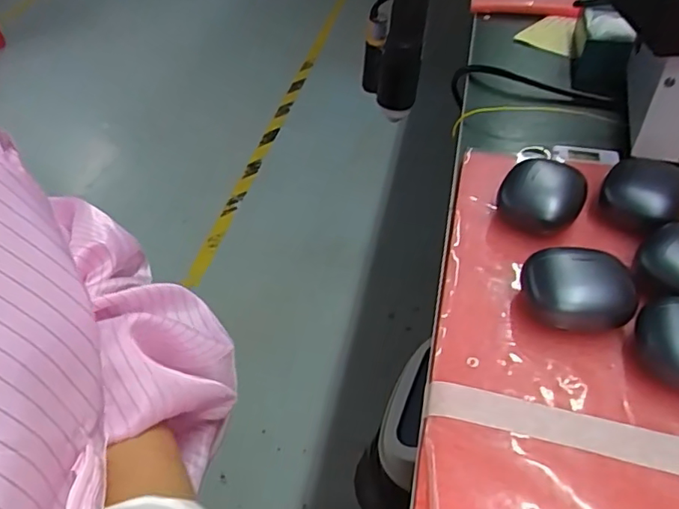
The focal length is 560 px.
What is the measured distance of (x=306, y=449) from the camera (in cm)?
117.1

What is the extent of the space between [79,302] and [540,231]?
282mm

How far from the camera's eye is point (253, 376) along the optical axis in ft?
4.26

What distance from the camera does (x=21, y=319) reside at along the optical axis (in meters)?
0.13

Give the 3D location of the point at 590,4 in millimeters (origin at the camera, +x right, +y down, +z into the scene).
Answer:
(237, -235, 524)

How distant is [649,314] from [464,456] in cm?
12.2

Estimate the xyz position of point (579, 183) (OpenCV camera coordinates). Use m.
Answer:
(0.156, -0.046, 0.361)

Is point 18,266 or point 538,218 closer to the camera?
point 18,266

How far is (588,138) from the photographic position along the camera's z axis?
0.45 metres

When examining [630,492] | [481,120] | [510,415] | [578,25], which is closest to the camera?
[630,492]

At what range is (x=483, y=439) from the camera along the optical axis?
0.867ft

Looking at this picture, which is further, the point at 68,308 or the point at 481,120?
the point at 481,120

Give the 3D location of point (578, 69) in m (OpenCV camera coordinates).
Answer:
(0.229, -0.177, 0.532)

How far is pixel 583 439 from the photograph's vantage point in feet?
0.85

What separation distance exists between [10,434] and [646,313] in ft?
0.93

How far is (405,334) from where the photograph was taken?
1274 millimetres

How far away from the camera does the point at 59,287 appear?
0.464ft

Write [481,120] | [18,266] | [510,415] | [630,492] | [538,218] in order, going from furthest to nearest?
[481,120] → [538,218] → [510,415] → [630,492] → [18,266]

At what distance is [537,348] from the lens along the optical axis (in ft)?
0.98

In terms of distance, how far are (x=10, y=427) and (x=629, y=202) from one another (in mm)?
342

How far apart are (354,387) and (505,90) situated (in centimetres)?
86.6

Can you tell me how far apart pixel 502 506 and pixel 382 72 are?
14.73 inches

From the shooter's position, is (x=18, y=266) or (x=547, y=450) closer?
(x=18, y=266)
